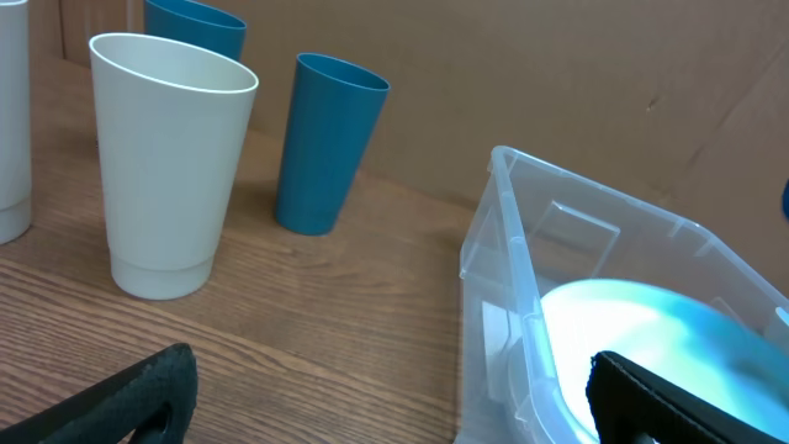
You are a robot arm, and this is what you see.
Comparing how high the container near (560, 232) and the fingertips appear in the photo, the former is higher.
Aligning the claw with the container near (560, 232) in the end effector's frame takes 202 millimeters to the right and 156 millimeters down.
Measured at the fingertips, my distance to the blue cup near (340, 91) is 285 millimeters.
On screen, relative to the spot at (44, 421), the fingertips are higher.
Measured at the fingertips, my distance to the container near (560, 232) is 448 millimeters.
